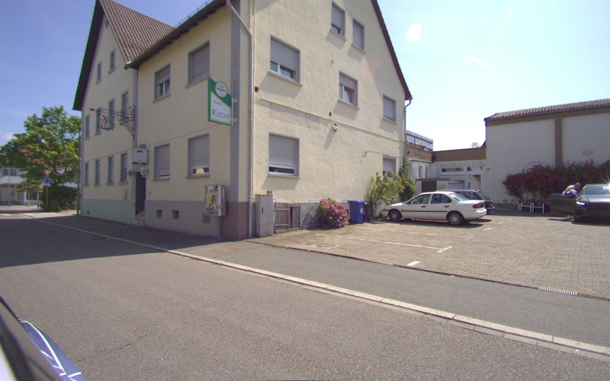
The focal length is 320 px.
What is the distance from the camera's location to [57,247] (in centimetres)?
954

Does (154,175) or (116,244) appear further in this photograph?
(154,175)

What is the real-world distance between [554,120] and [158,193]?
2304 centimetres

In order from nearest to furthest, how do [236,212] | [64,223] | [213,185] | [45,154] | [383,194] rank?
1. [236,212]
2. [213,185]
3. [383,194]
4. [64,223]
5. [45,154]

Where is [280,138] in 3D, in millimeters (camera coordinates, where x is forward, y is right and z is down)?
(12109, -749, -1887)

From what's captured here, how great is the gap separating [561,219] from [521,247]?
9.06 meters

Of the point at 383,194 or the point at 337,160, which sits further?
the point at 383,194

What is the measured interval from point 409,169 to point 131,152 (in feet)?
53.6

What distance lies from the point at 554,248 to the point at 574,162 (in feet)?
47.4

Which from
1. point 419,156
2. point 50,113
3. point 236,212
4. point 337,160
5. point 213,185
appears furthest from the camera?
point 50,113

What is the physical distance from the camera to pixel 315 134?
1349 cm

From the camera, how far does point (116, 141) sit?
1875 centimetres

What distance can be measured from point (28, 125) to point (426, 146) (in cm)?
3713

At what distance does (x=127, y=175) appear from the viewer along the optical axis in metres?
17.3

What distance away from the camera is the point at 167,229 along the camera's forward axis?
45.5 ft

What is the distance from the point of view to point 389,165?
1885cm

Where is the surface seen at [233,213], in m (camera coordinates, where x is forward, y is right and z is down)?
(10.61, -2.25, 0.77)

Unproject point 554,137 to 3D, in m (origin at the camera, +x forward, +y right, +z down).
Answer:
(19.33, 15.51, -3.09)

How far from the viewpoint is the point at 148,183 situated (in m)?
15.5

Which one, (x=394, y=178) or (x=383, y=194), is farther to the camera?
(x=394, y=178)

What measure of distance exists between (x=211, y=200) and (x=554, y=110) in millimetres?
20875

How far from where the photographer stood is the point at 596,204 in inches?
507

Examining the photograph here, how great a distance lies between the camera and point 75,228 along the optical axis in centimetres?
1552
